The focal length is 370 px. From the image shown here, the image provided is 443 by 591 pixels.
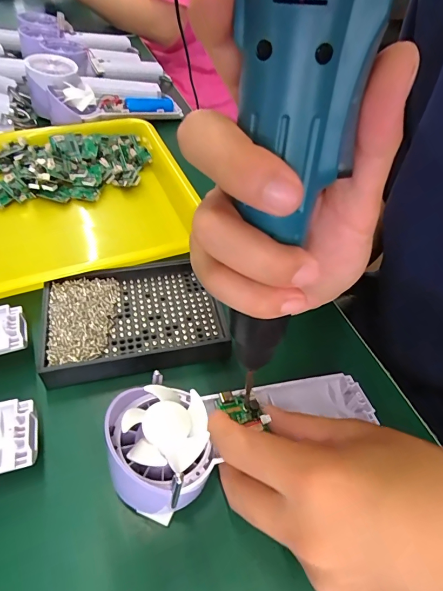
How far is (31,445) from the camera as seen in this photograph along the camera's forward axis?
0.710 ft

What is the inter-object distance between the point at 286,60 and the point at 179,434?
0.583 feet

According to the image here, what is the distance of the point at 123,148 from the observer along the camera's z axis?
0.418 m

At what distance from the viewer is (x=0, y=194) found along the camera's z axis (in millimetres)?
377

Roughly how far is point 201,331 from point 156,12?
69.7 cm

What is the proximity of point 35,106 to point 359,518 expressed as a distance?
57.2 cm

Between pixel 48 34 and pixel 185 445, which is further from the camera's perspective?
pixel 48 34

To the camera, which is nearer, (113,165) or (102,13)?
(113,165)

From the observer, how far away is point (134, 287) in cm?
31.0

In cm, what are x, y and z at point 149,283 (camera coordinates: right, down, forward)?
(-6.1, -1.0, 31.4)

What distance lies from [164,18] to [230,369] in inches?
28.49

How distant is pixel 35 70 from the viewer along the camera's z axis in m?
0.440

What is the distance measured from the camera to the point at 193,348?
26.8 centimetres

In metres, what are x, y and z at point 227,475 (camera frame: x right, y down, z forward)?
(0.003, 0.095, 0.194)

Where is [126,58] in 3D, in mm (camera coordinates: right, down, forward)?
(-152, -377, 584)

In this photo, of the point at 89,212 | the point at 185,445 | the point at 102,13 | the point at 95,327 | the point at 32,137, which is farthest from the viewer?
the point at 102,13

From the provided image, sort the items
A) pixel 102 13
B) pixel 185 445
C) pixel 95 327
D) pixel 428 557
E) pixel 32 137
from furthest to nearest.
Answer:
pixel 102 13 > pixel 32 137 > pixel 95 327 > pixel 185 445 > pixel 428 557

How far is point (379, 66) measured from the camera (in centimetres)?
11.6

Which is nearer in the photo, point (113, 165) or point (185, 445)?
point (185, 445)

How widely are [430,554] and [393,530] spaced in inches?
0.71

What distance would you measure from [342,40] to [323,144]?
0.030 metres

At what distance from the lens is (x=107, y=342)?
27.4 centimetres

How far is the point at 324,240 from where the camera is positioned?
0.519 ft
